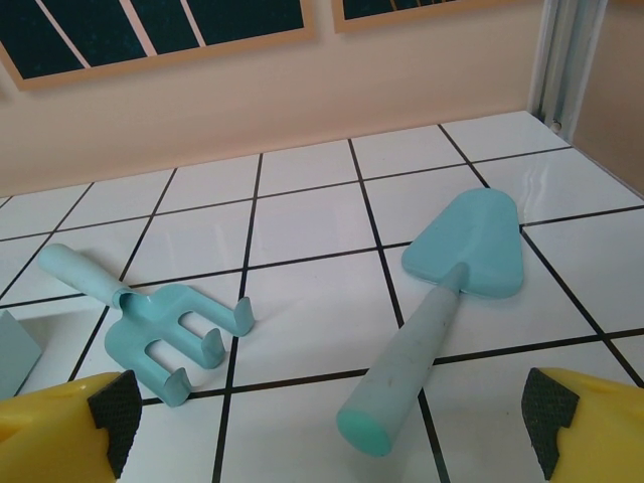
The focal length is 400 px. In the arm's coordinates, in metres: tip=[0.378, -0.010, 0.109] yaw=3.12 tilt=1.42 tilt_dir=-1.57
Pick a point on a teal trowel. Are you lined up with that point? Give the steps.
Teal trowel: pixel (453, 273)
Going straight down, the gripper lands: below the picture
Error right in the picture ≈ 0.066 m
Error up in the picture ≈ 0.134 m
Picture right, in the arm's axes = (cos(yaw), sin(yaw)) = (cos(3.12), sin(3.12)) = (-1.000, 0.022)
Picture up, in the arm's axes = (-sin(yaw), cos(yaw)) = (-0.022, -1.000)
Move = error right · picture right + error up · picture up = 0.066 · (-1.000, 0.022) + 0.134 · (-0.022, -1.000) = (-0.069, -0.133) m
Target = tip + move = (0.378, -0.010) + (-0.069, -0.133) = (0.309, -0.143) m
Length of the move = √((-0.069)² + (-0.133)²) = 0.150 m
Lined up (within 0.02 m)? 0.150 ≥ 0.02, so no
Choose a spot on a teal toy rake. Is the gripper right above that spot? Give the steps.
Teal toy rake: pixel (150, 322)
Going straight down, the gripper lands: below the picture
Error right in the picture ≈ -0.127 m
Error up in the picture ≈ 0.121 m
Picture right, in the arm's axes = (cos(yaw), sin(yaw)) = (cos(3.12), sin(3.12)) = (-1.000, 0.022)
Picture up, in the arm's axes = (-sin(yaw), cos(yaw)) = (-0.022, -1.000)
Move = error right · picture right + error up · picture up = -0.127 · (-1.000, 0.022) + 0.121 · (-0.022, -1.000) = (0.124, -0.124) m
Target = tip + move = (0.378, -0.010) + (0.124, -0.124) = (0.502, -0.134) m
Length of the move = √(0.124² + (-0.124)²) = 0.175 m
Lined up (within 0.02 m)? 0.175 ≥ 0.02, so no
